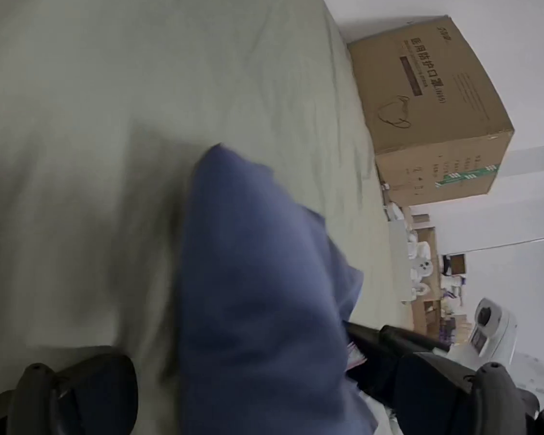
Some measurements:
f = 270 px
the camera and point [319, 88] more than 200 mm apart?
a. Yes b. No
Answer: a
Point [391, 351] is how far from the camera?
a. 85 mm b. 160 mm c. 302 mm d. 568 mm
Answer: b
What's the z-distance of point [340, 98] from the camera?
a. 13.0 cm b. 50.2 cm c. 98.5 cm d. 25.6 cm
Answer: b
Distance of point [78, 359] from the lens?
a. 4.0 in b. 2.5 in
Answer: b
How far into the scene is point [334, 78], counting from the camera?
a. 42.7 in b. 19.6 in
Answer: b
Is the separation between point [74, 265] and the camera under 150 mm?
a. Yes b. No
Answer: a
